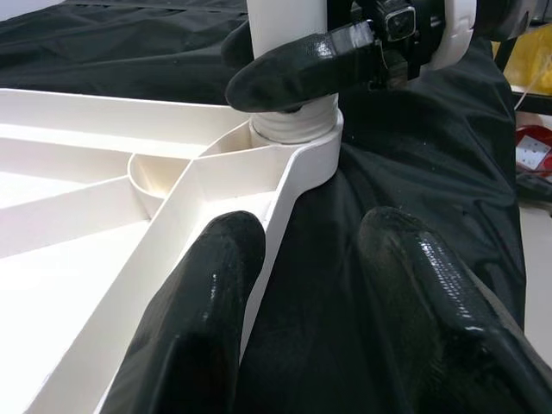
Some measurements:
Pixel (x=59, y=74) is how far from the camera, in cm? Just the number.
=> 32.2
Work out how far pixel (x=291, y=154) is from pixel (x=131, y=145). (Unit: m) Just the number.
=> 0.107
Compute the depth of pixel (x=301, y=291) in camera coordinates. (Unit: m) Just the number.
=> 0.143
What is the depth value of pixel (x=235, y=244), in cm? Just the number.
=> 7.7
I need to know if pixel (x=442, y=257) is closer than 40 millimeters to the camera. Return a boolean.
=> false
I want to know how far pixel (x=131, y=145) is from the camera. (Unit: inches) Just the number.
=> 8.5
